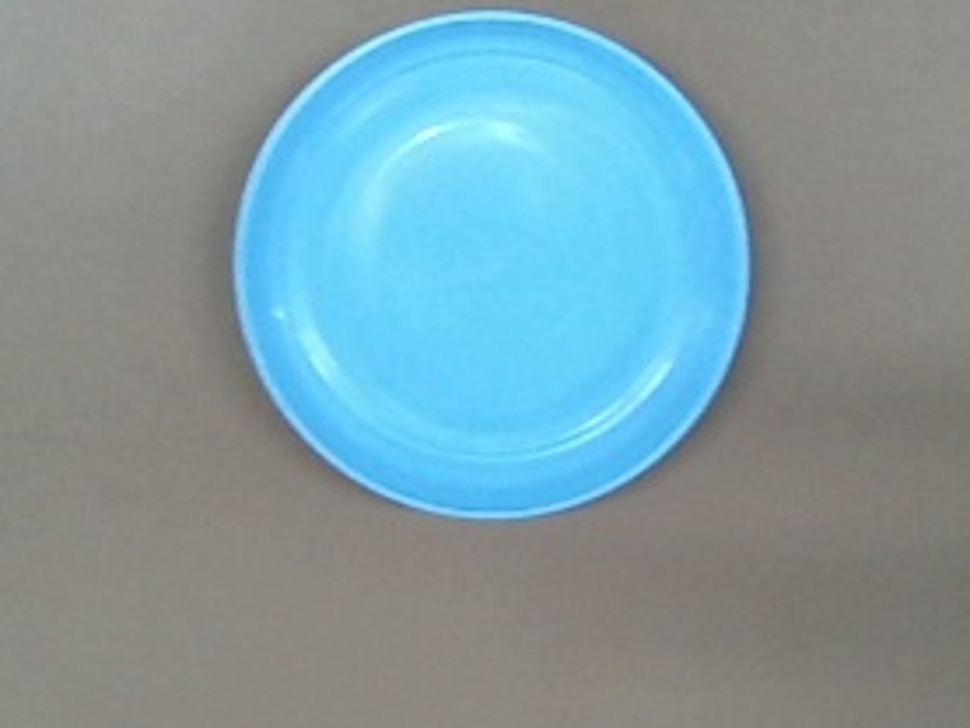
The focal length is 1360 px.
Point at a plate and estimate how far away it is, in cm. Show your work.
Location: (488, 225)
Edge pixels: (236, 264), (747, 264)
Size in the image = 747 - 236 = 511 px
Actual size ~ 20.1 cm
Distance from the camera = focal length * actual size / size in the image = 1360 * 20.1 / 511 = 53.5 cm
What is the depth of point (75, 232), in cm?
55.1
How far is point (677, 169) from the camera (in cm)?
53.6
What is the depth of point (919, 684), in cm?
57.7
